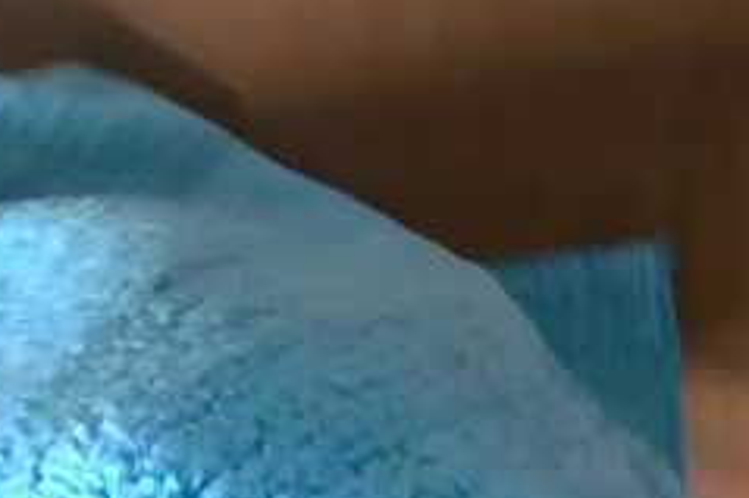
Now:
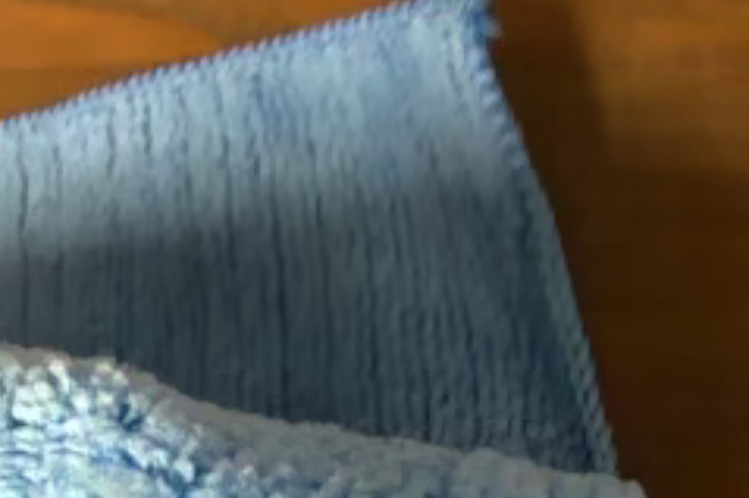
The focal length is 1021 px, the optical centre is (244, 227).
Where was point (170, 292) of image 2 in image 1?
out of view
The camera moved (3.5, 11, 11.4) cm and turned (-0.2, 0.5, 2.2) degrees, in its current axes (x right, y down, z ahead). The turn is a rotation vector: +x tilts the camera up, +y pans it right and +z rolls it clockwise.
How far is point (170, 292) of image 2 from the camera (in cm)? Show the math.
Match in image 1: out of view, so can't triangulate
Estimated depth ≈ 17.6 cm
